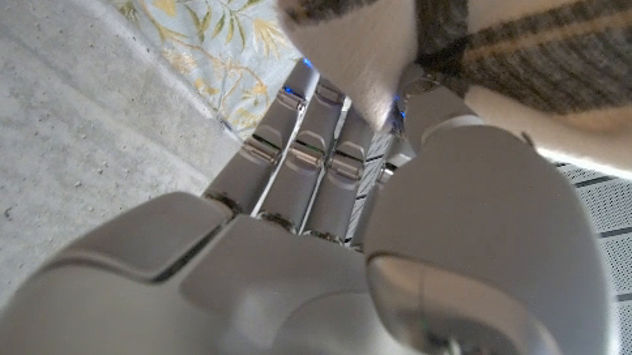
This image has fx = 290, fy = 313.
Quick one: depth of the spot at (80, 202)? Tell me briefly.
Close to 51.2 centimeters.
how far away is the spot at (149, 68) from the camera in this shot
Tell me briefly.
The spot at (149, 68) sits about 70.3 centimeters away.
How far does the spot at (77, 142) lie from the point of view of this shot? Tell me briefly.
It's 52.9 centimeters away.
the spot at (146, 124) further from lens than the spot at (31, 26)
Yes
